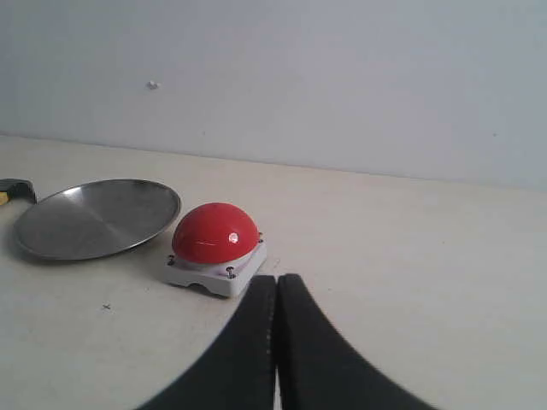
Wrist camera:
(1) So how far away from us is the spot at (509,316) in this picture, in inches? Tell me briefly.
Solution: The spot at (509,316) is at a depth of 15.5 in.
(2) From the camera's point of view, how much farther is the spot at (203,134) than the button at (214,243), in inches? Answer in a sentence.
Solution: Measured from the camera, the spot at (203,134) sits behind the button at (214,243) by 13.5 in.
(3) Need depth of the spot at (417,131) from the camera. Report lengths in inches. Answer in a sentence.
Solution: The spot at (417,131) lies at roughly 24.9 in from the camera.
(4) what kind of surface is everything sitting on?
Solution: a light beige tabletop
(5) What's the camera's distance to the plate at (93,218), in inches? Answer in a sentence.
Solution: Along the camera's viewing axis, the plate at (93,218) is 22.2 in out.
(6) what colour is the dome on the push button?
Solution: The dome is red.
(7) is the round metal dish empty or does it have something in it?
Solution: empty
